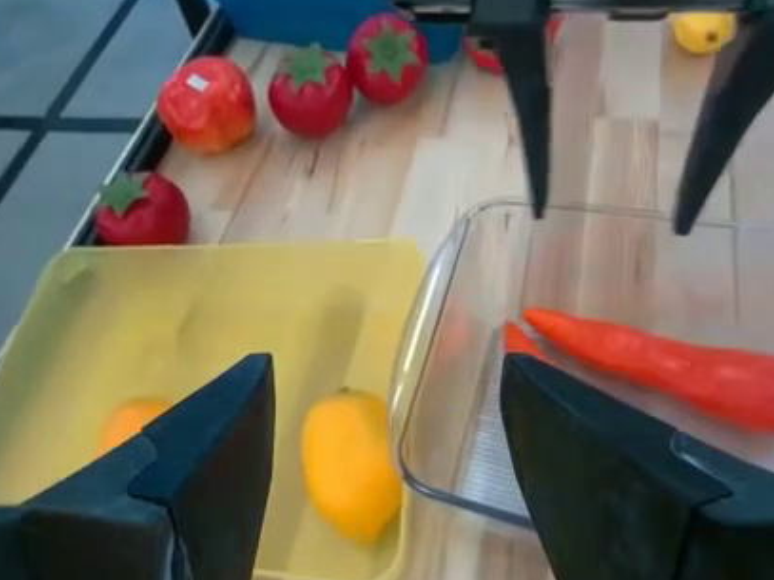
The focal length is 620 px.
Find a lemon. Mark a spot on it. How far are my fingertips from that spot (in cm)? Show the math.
Where the fingertips would meet: at (388, 385), depth ≈ 11.0 cm
Lemon: at (350, 463), depth ≈ 30.8 cm
Forward = object depth - fingertip depth = 30.8 - 11.0 = 19.8 cm
Right of the fingertips ≈ 0.0 cm
Down from the fingertips ≈ 7.3 cm
Total distance = sqrt(forward^2 + right^2 + down^2) = sqrt(19.8^2 + 0.0^2 + 7.3^2) = 21.1 cm
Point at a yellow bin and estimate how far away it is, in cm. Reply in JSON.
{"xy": [212, 310], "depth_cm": 44.0}
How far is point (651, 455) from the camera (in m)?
0.068
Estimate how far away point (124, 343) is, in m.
0.444
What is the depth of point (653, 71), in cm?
47.9
